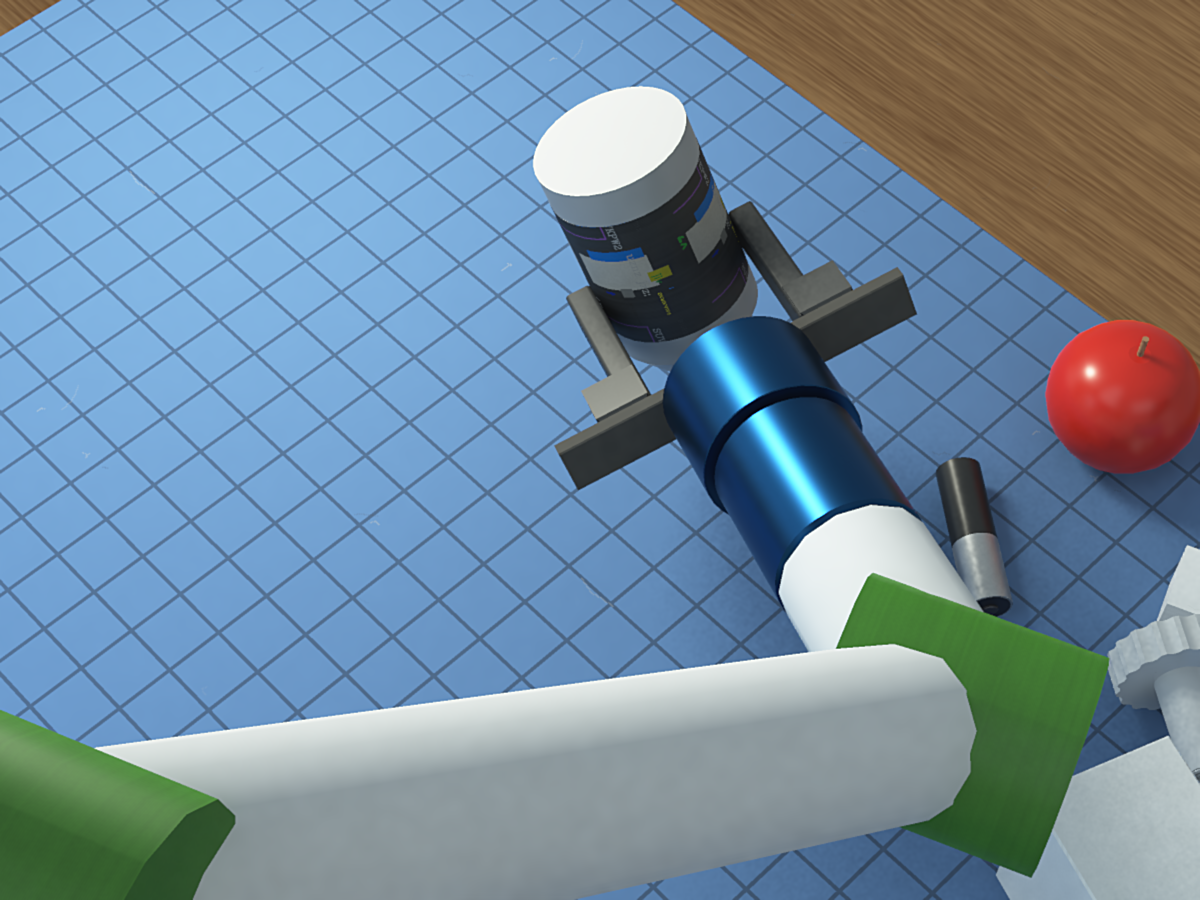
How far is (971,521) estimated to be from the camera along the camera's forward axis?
86.6 centimetres

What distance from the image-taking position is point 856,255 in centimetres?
96.4

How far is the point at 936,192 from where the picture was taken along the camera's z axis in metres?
2.014

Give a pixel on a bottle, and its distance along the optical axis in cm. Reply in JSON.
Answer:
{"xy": [645, 221], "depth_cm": 77.4}

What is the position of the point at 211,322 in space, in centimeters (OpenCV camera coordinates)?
(-16.5, -5.4, 93.7)

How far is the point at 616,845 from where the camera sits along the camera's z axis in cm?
51.5

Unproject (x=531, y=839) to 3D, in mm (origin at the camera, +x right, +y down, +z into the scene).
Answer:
(-15, 87, 495)

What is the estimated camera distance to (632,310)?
2.644ft

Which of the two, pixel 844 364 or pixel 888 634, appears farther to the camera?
pixel 844 364

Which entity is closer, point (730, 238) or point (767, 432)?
point (767, 432)

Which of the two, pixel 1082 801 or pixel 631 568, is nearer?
pixel 1082 801

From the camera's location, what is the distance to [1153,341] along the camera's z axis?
2.854 ft

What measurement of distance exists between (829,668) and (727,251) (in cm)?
25.5

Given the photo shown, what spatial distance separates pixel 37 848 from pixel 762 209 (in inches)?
24.71

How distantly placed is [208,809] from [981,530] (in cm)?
49.5

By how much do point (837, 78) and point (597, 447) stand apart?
139.2cm

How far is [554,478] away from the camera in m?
0.896

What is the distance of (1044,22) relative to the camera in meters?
2.139
